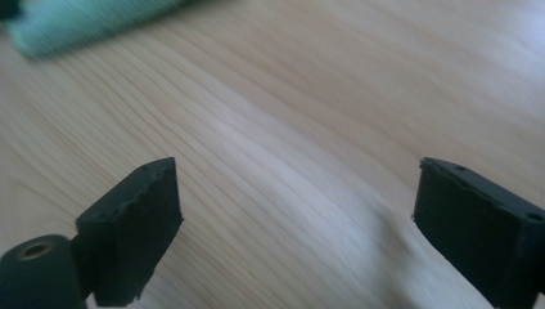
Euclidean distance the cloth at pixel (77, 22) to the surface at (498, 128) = 24.9 cm
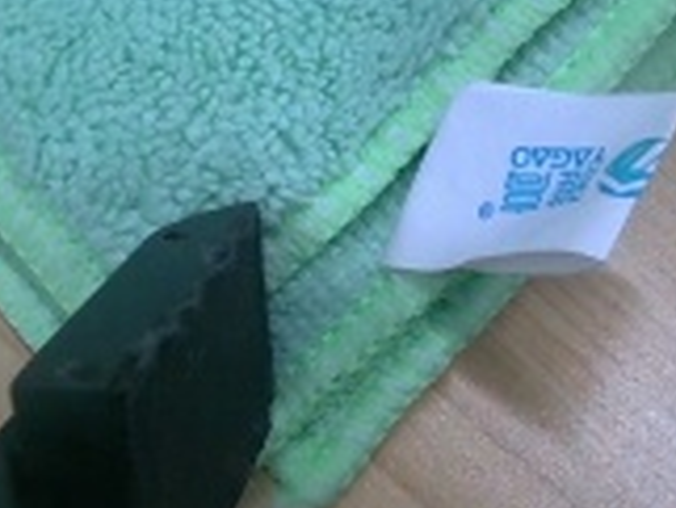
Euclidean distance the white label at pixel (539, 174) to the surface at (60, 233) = 5.0 cm
